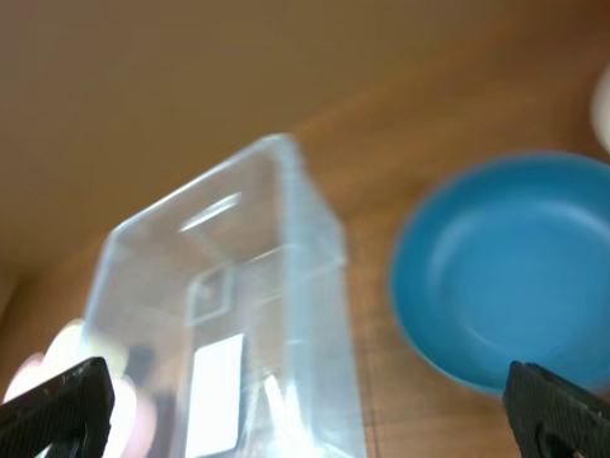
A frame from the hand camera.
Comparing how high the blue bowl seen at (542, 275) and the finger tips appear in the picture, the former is higher.
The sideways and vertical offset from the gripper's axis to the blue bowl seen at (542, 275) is 181 millimeters to the right and 104 millimeters down.
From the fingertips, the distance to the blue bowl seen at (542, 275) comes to 303 millimeters.
